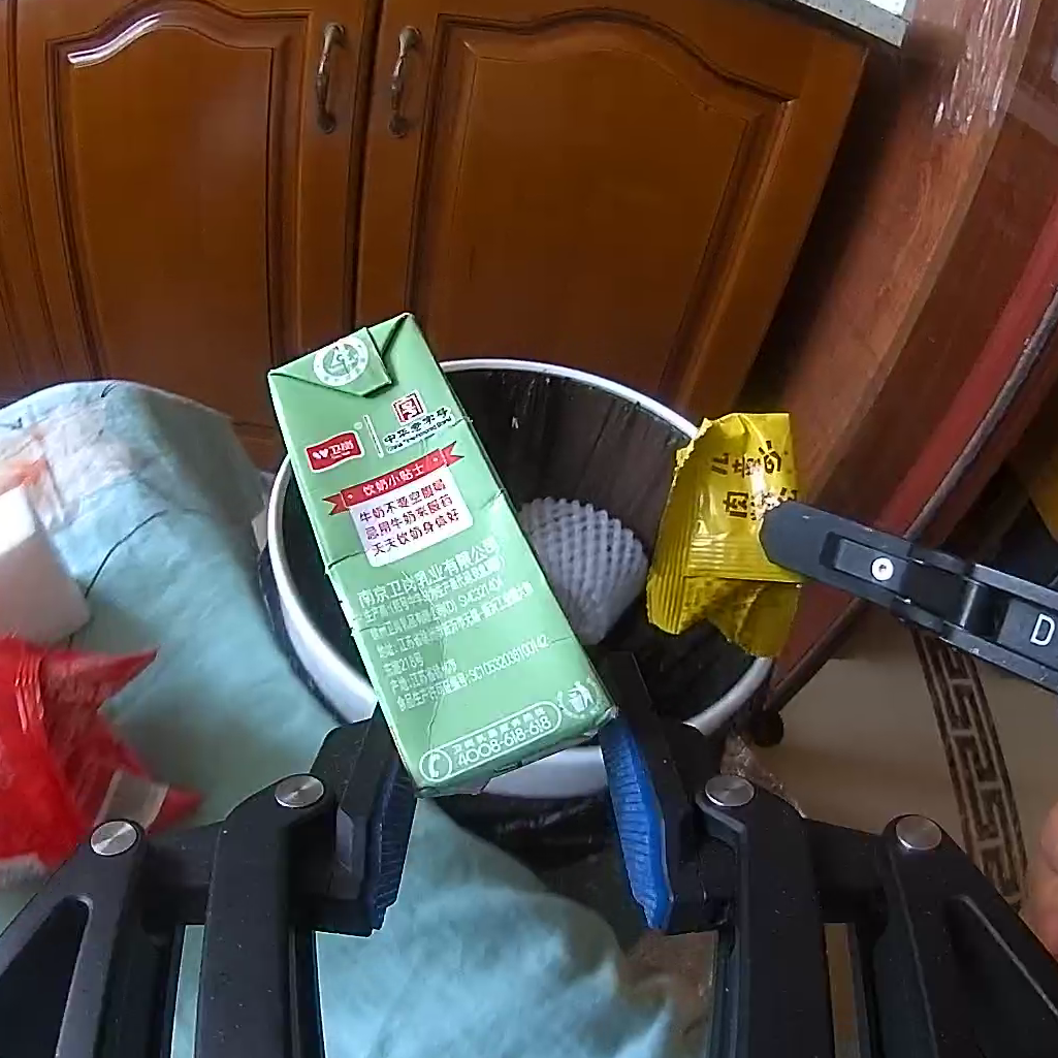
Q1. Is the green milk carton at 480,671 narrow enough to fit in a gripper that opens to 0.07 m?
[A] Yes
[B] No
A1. [A] Yes

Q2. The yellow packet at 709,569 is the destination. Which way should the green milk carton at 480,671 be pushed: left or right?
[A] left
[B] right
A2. [B] right

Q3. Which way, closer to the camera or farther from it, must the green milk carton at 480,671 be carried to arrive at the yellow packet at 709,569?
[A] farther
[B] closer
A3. [A] farther

